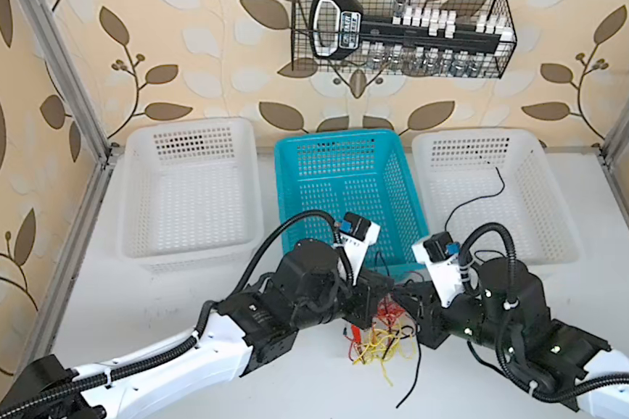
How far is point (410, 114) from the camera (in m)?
1.19
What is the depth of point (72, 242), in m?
1.13
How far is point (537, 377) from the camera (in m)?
0.59
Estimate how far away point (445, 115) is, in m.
1.18
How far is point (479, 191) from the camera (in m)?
1.15
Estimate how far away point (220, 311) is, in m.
0.59
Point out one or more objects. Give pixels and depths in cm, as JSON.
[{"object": "black cable", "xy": [495, 194], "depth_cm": 112.3}]
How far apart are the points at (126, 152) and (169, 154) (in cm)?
9.7
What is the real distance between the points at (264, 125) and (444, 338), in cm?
67.3
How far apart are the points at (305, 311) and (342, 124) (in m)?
0.64
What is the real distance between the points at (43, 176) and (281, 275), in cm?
66.8
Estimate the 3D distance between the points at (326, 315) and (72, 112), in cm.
79.3
